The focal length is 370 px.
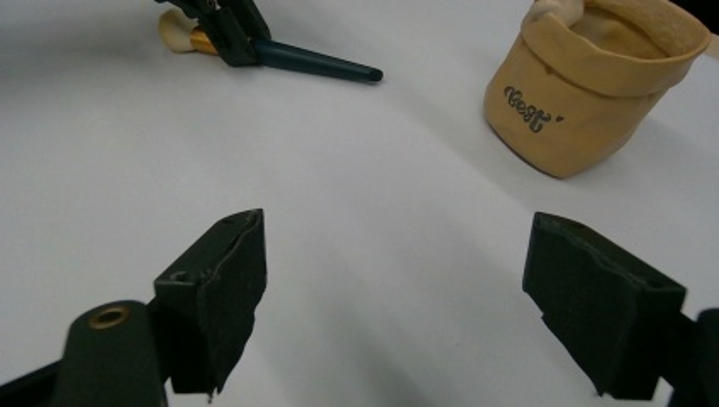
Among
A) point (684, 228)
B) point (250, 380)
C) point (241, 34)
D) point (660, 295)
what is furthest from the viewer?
point (241, 34)

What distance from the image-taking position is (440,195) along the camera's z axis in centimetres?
20.4

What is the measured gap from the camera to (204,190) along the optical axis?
8.08 inches

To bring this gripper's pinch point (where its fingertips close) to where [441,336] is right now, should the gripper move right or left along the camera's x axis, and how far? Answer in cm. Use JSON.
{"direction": "right", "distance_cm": 2.7}

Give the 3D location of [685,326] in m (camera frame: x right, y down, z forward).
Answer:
(0.057, 0.022, 0.064)

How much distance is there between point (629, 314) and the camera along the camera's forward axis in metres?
0.067

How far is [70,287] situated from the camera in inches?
6.80

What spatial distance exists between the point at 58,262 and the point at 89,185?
4.8 cm

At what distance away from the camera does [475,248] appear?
0.607ft

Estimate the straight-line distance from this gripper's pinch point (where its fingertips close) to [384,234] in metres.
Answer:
0.077

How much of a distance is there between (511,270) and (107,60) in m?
0.318

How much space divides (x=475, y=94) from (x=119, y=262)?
0.780ft

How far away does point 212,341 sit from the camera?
0.224 feet

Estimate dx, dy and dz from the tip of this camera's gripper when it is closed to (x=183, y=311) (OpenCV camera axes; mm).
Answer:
(-40, 13, -48)

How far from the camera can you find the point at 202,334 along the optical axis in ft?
0.216

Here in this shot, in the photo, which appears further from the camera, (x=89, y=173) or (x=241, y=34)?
(x=241, y=34)

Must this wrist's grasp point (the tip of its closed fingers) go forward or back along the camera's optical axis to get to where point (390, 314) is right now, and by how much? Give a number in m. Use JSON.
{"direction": "forward", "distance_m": 0.053}

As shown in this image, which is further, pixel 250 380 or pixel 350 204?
pixel 350 204

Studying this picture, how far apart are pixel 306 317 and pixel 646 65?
18.1cm

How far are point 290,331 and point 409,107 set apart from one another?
0.161 m

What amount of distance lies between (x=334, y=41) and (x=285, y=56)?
51mm

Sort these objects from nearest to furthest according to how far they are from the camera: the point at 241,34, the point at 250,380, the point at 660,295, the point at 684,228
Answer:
1. the point at 660,295
2. the point at 250,380
3. the point at 684,228
4. the point at 241,34

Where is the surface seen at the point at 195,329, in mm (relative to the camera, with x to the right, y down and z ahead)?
(-29, 23, 66)

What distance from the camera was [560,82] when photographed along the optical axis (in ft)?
0.581

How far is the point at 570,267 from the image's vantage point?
0.272 ft

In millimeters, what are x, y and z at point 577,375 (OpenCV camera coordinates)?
(90, 71, 151)
